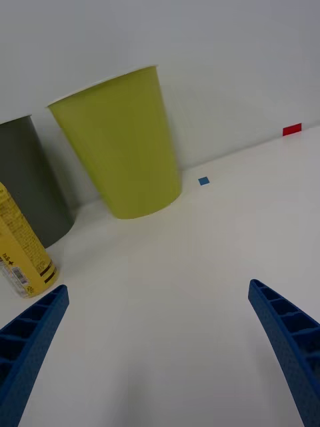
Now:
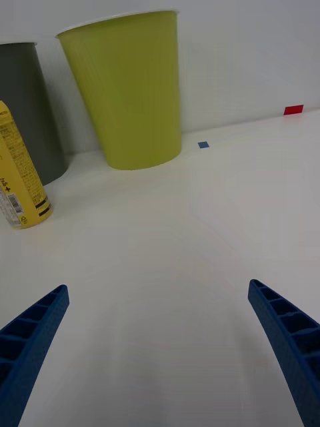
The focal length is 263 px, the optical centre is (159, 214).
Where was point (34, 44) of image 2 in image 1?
[29, 116]
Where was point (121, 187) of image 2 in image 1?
[124, 239]
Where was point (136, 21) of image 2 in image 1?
[115, 83]
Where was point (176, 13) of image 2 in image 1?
[155, 66]
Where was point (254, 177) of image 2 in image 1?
[257, 213]
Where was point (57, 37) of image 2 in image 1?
[47, 107]
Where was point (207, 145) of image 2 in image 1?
[207, 181]
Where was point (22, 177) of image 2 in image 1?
[23, 248]
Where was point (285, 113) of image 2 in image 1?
[283, 134]
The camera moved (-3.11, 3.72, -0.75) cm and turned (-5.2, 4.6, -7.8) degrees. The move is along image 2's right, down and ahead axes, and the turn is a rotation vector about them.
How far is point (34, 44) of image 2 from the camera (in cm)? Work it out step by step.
Same point in image 1: (29, 116)
Lens distortion: small
Without the rotation = (29, 116) rotated by (5.2, -4.6, 7.8) degrees = (13, 63)
Shift in x = 13 − 34 = -21 px
Pixels from centre = 13 − 159 = -146 px
Depth = (focal length × move right − pixels from centre × move ahead) / shift = (263 × (-3.11) − (-146) × (-0.75)) / (-21) = (-817.93 − 109.5) / (-21) = -927.43 / (-21) = 44.2 cm
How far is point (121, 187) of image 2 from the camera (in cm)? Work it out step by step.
Same point in image 1: (124, 239)
Lens distortion: small
Without the rotation = (124, 239) rotated by (5.2, -4.6, 7.8) degrees = (101, 209)
Shift in y = 209 − 187 = 22 px
Pixels from centre = 209 − 214 = -5 px
Depth = (focal length × move down − pixels from centre × move ahead) / shift = (263 × 3.72 − (-5) × (-0.75)) / 22 = (978.36 − 3.75) / 22 = 974.61 / 22 = 44.3 cm
